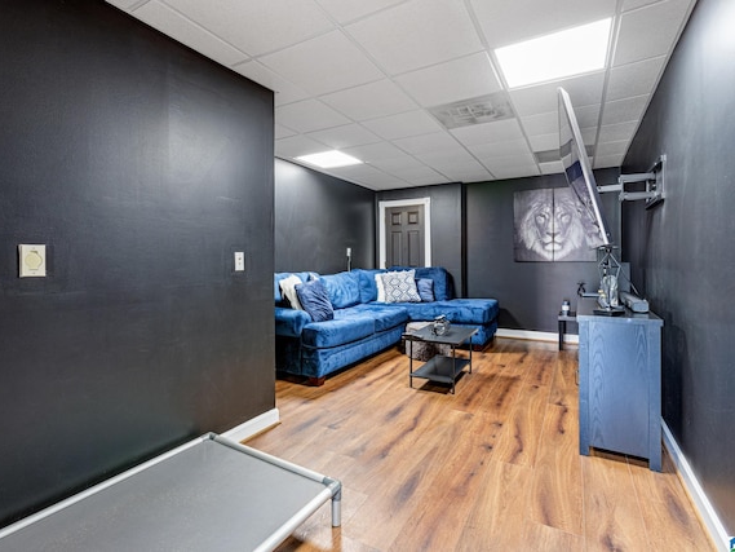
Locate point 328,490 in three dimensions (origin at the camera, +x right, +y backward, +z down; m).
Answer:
(-0.17, -1.64, 0.93)

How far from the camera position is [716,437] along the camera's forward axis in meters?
1.65

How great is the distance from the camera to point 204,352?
7.34 ft

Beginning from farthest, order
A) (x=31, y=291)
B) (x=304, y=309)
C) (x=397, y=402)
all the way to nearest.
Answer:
(x=304, y=309) → (x=397, y=402) → (x=31, y=291)

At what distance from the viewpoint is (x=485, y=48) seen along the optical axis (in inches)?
87.9

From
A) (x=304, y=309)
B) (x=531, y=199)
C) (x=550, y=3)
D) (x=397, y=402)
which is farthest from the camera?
(x=531, y=199)

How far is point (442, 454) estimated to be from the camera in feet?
7.47

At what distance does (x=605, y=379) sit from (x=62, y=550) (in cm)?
262

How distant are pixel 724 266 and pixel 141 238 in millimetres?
2597

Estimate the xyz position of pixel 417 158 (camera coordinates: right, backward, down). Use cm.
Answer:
(60, -460, -141)

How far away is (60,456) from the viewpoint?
1.58 meters

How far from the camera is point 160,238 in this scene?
6.54ft

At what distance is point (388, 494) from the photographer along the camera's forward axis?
1.88 m

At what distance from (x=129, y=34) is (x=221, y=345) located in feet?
5.69

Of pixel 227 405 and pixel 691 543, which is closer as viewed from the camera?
pixel 691 543

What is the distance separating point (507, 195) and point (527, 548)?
506 centimetres

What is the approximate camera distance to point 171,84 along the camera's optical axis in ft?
6.74

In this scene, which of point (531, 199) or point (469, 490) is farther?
point (531, 199)

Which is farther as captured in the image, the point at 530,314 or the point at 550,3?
the point at 530,314

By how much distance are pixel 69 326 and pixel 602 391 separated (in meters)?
2.76

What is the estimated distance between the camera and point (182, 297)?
2113mm

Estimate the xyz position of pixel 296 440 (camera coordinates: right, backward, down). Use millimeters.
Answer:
(-460, -2441, 1059)

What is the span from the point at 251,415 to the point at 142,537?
1.19m
